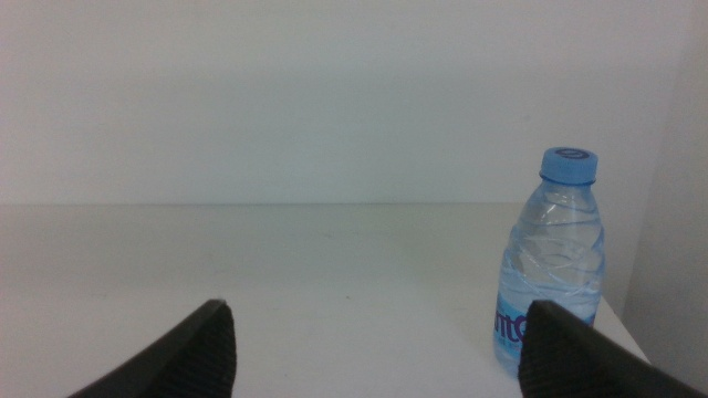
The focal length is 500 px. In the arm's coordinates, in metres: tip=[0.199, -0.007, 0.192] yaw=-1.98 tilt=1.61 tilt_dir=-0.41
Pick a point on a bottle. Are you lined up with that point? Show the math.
Bottle: at (554, 253)
Where the gripper would land if lowered vertically: below the picture
Offset right in the picture ≈ 0.114 m
Offset up in the picture ≈ 0.187 m
Picture right, in the arm's axes = (cos(yaw), sin(yaw)) = (cos(-1.98), sin(-1.98)) = (-0.398, -0.917)
Picture up, in the arm's axes = (-sin(yaw), cos(yaw)) = (0.917, -0.398)
Move = offset right · picture right + offset up · picture up = 0.114 · (-0.398, -0.917) + 0.187 · (0.917, -0.398) = (0.126, -0.179) m
Goal = tip + move = (0.199, -0.007) + (0.126, -0.179) = (0.325, -0.186) m
Length of the move = √(0.126² + (-0.179)²) = 0.219 m
Lined up (within 0.02 m)? 0.219 ≥ 0.02, so no
